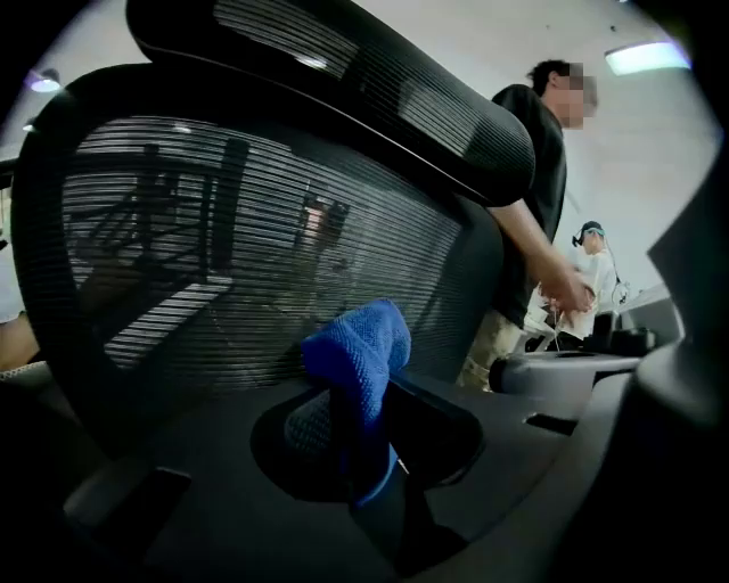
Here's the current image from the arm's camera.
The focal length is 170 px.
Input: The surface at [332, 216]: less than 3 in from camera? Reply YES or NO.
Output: NO.
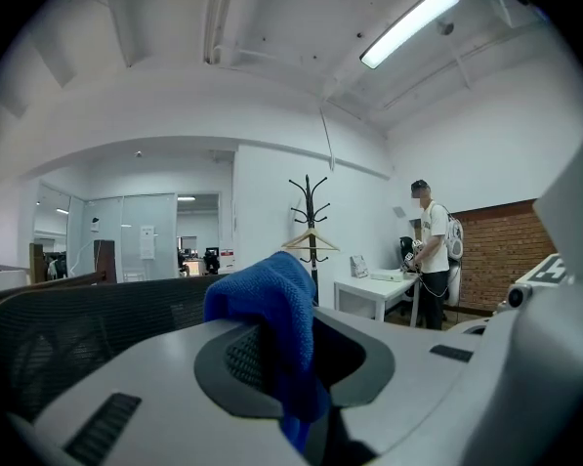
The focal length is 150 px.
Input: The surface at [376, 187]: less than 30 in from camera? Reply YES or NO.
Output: NO.
